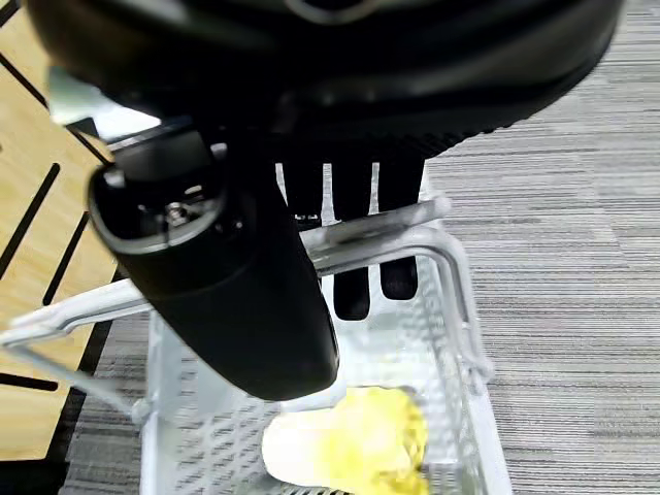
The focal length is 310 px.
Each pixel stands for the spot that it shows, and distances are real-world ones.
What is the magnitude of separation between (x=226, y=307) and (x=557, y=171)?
36.28 inches

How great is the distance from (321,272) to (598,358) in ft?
2.179

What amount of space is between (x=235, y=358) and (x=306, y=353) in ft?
0.058

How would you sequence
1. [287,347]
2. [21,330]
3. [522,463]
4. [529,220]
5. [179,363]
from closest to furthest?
[287,347]
[21,330]
[179,363]
[522,463]
[529,220]

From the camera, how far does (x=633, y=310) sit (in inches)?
22.43

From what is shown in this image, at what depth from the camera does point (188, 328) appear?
6.4cm

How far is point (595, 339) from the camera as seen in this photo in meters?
0.555

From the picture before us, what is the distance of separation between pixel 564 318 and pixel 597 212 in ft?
0.910

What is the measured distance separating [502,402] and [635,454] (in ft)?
0.637

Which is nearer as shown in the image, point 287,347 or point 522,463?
point 287,347

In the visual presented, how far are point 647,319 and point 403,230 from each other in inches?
28.70

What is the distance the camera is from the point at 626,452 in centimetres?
46.7

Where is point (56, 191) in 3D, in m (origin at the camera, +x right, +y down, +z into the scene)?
(-0.487, -0.118, 0.558)

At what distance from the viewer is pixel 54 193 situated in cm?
55.3

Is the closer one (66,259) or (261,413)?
(261,413)

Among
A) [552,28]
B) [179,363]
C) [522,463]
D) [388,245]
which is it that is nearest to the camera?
[552,28]

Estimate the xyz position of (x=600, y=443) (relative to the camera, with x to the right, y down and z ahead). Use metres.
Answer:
(0.422, 0.290, 0.478)

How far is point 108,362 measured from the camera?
661 mm

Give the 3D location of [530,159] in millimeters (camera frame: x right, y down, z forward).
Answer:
(504, -245, 782)

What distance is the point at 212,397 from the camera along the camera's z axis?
11.93 inches

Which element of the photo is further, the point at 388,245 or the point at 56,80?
the point at 388,245

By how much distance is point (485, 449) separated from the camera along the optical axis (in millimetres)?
205

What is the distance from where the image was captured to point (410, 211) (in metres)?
0.097
